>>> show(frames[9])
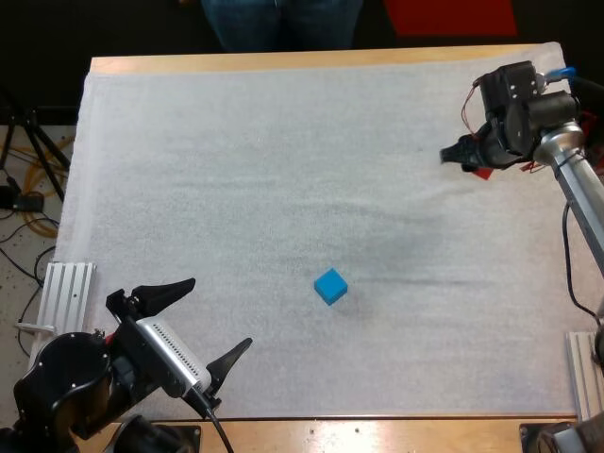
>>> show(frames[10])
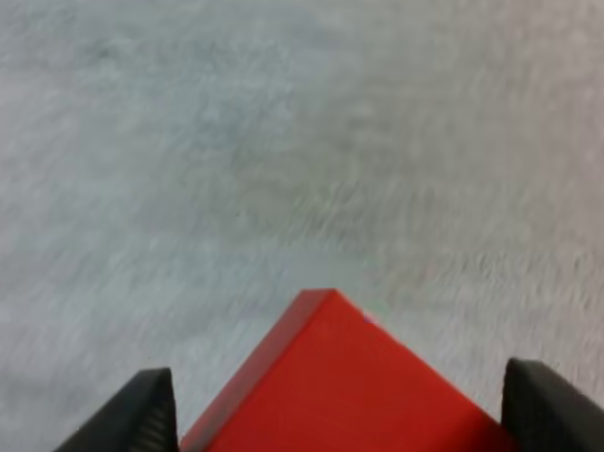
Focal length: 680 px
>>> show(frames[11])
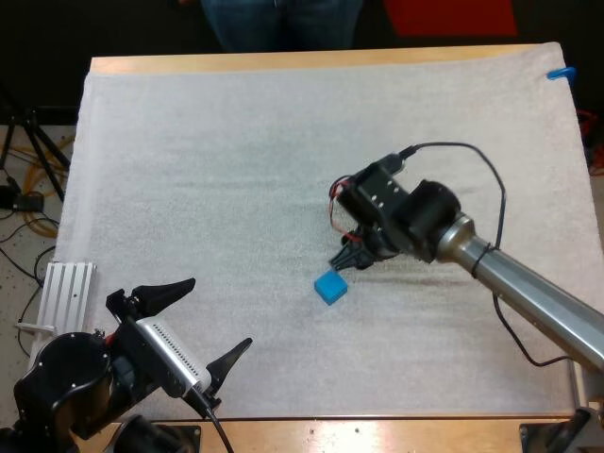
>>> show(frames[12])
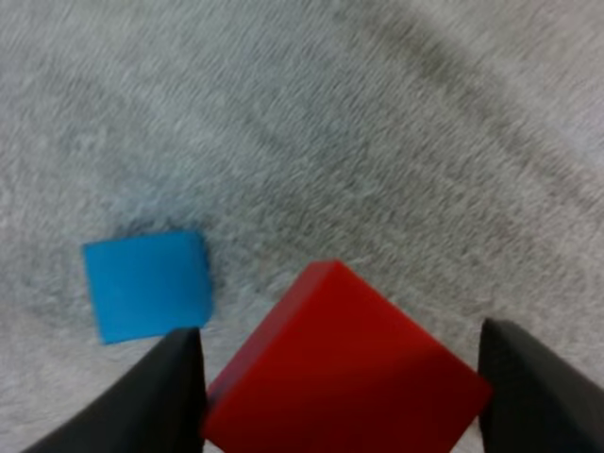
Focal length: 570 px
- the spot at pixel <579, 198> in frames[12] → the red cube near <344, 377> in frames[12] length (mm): 205
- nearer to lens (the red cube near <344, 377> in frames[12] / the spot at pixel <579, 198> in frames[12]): red cube near <344, 377> in frames[12]
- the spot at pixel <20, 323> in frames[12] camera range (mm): 257
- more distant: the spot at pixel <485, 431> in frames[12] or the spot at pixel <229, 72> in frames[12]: spot at pixel <229, 72> in frames[12]
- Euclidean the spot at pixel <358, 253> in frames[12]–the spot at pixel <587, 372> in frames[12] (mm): 122
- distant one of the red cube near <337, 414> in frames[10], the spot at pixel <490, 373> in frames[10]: spot at pixel <490, 373> in frames[10]
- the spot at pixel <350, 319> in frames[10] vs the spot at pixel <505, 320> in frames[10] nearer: spot at pixel <350, 319> in frames[10]
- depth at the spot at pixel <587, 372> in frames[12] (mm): 271
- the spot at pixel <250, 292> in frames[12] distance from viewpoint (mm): 261
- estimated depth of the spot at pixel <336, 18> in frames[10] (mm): 247
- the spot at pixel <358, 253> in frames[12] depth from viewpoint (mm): 262
